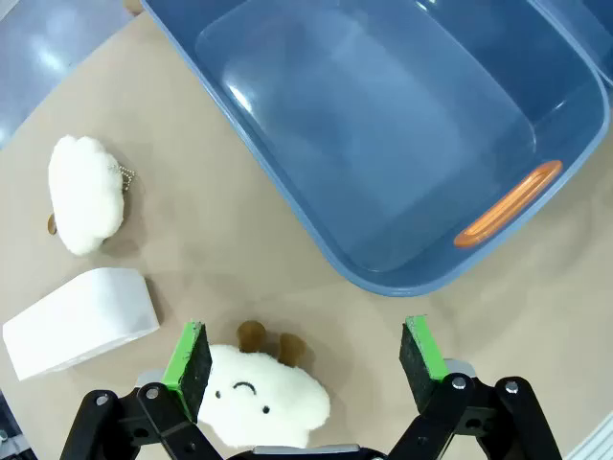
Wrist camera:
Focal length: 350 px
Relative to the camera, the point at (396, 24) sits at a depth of 26.2 cm.
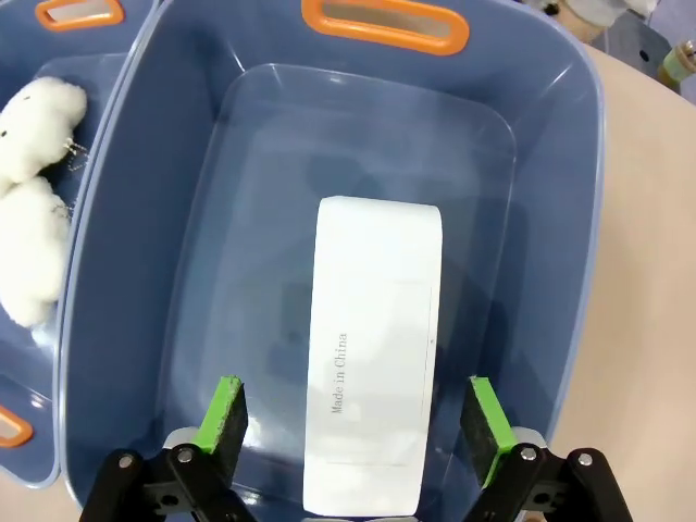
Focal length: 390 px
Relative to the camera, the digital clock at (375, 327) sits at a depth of 13.5 cm.
